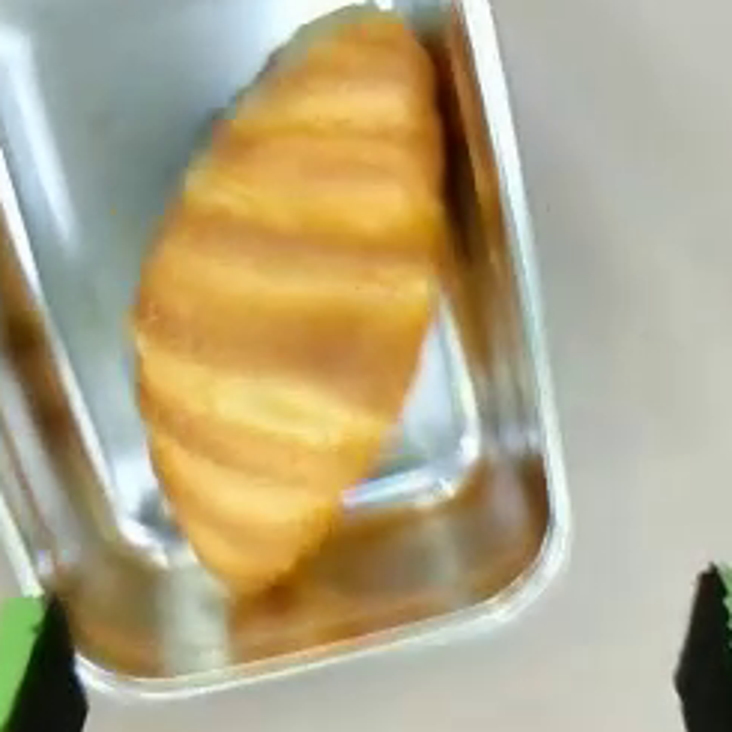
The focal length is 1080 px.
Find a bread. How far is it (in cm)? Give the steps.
Pixel: (291, 273)
Edge pixels: (156, 242), (421, 345)
Span in pixels = √((421 − 156)² + (345 − 242)²) = 284 px
Physical span ≈ 6.1 cm
Depth = focal length × physical span ÷ span in pixels = 1080 × 6.1 ÷ 284 = 23.2 cm
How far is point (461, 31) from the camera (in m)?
0.209
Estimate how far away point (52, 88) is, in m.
0.255
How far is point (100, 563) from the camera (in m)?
0.282
